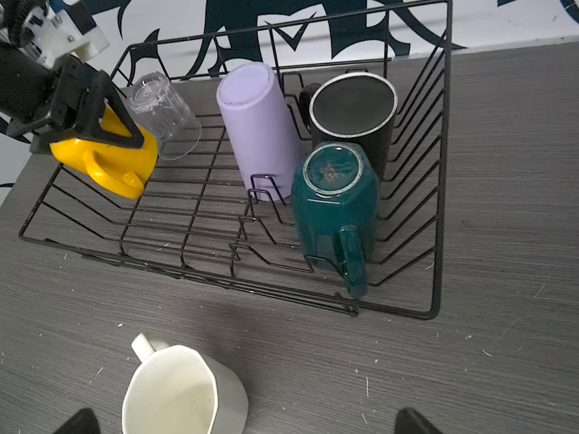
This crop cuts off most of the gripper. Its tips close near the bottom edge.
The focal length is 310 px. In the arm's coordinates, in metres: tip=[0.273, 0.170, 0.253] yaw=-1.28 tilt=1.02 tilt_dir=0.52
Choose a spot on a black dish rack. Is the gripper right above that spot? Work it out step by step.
Black dish rack: at (204, 231)
Where the gripper would land: (339, 431)
Offset right in the image ≈ -0.154 m
Offset up in the image ≈ 0.229 m
Image right, in the arm's axes = (cos(yaw), sin(yaw)) = (cos(-1.28), sin(-1.28)) = (0.287, -0.958)
Image up, in the arm's axes = (-sin(yaw), cos(yaw)) = (0.958, 0.287)
Move = offset right * image right + offset up * image up = -0.154 * (0.287, -0.958) + 0.229 * (0.958, 0.287) = (0.175, 0.213) m
Target = tip + move = (0.273, 0.170) + (0.175, 0.213) = (0.448, 0.383) m
Length of the move = sqrt(0.175^2 + 0.213^2) = 0.276 m
Lined up (within 0.02 m)? 0.276 >= 0.02, so no
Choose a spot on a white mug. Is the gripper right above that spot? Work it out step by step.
White mug: at (186, 403)
Where the gripper would land: (339, 431)
Offset right in the image ≈ -0.144 m
Offset up in the image ≈ 0.022 m
Image right, in the arm's axes = (cos(yaw), sin(yaw)) = (cos(-1.28), sin(-1.28)) = (0.287, -0.958)
Image up, in the arm's axes = (-sin(yaw), cos(yaw)) = (0.958, 0.287)
Move = offset right * image right + offset up * image up = -0.144 * (0.287, -0.958) + 0.022 * (0.958, 0.287) = (-0.020, 0.144) m
Target = tip + move = (0.273, 0.170) + (-0.020, 0.144) = (0.253, 0.314) m
Length of the move = sqrt((-0.020)^2 + 0.144^2) = 0.145 m
Lined up (within 0.02 m)? 0.145 >= 0.02, so no
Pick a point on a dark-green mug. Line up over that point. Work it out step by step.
Dark-green mug: at (336, 180)
Where the gripper would land: (339, 431)
Offset right in the image ≈ 0.034 m
Offset up in the image ≈ 0.159 m
Image right, in the arm's axes = (cos(yaw), sin(yaw)) = (cos(-1.28), sin(-1.28)) = (0.287, -0.958)
Image up, in the arm's axes = (-sin(yaw), cos(yaw)) = (0.958, 0.287)
Move = offset right * image right + offset up * image up = 0.034 * (0.287, -0.958) + 0.159 * (0.958, 0.287) = (0.162, 0.013) m
Target = tip + move = (0.273, 0.170) + (0.162, 0.013) = (0.435, 0.183) m
Length of the move = sqrt(0.162^2 + 0.013^2) = 0.163 m
Lined up before the move (within 0.02 m)? 0.163 >= 0.02, so no
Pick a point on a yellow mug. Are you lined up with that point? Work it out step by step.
Yellow mug: at (119, 168)
Where the gripper would land: (339, 431)
Offset right in the image ≈ -0.196 m
Offset up in the image ≈ 0.240 m
Image right, in the arm's axes = (cos(yaw), sin(yaw)) = (cos(-1.28), sin(-1.28)) = (0.287, -0.958)
Image up, in the arm's axes = (-sin(yaw), cos(yaw)) = (0.958, 0.287)
Move = offset right * image right + offset up * image up = -0.196 * (0.287, -0.958) + 0.240 * (0.958, 0.287) = (0.174, 0.257) m
Target = tip + move = (0.273, 0.170) + (0.174, 0.257) = (0.447, 0.427) m
Length of the move = sqrt(0.174^2 + 0.257^2) = 0.310 m
Lined up (within 0.02 m)? 0.310 >= 0.02, so no
